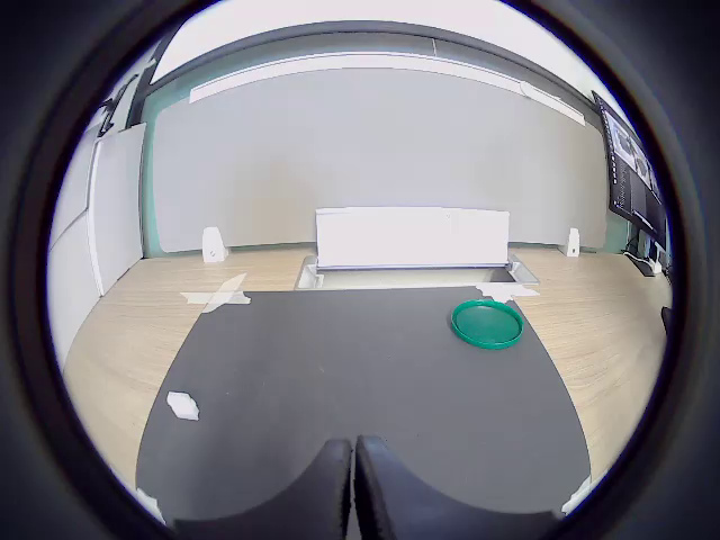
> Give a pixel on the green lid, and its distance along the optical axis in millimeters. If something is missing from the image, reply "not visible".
(486, 323), 319 millimeters
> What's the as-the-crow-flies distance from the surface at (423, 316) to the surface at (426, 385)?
That's roughly 104 millimeters.
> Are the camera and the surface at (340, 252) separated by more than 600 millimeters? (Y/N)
N.
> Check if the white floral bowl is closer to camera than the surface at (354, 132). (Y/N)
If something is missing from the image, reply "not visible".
not visible
